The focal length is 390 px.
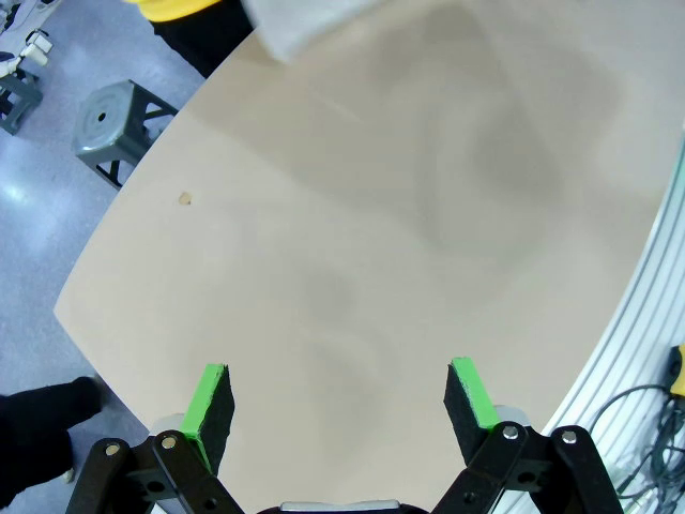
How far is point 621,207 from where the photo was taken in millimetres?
379

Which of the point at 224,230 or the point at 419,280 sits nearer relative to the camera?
the point at 419,280

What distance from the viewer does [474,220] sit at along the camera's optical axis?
0.399 metres

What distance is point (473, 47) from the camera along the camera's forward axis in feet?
1.419

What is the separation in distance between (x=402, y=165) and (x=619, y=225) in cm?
27.3

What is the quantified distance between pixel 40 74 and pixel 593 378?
2.921 metres

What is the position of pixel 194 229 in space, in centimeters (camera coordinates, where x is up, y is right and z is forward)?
(4.0, -17.5, 43.7)

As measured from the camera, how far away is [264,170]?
1.435 ft

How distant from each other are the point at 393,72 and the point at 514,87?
155 mm

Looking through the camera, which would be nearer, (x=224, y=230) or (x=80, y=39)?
(x=224, y=230)

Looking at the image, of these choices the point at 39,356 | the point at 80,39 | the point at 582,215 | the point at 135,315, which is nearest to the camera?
the point at 582,215

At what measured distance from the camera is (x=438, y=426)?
0.370 meters

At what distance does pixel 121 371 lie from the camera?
423 millimetres

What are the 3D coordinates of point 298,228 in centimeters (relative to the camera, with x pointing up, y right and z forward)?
(3.8, -4.7, 42.1)

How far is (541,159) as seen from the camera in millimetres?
400

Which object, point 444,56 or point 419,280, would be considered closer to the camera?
point 419,280

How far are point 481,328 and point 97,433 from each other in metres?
1.589

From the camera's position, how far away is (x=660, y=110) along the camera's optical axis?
38.8cm

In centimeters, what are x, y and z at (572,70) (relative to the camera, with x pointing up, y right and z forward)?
(26.2, 31.3, 41.3)

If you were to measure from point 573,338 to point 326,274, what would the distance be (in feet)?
0.922

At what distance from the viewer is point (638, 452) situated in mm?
441

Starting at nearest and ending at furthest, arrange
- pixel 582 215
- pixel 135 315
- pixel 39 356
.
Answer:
pixel 582 215 → pixel 135 315 → pixel 39 356

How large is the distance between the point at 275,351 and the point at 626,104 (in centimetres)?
55.8
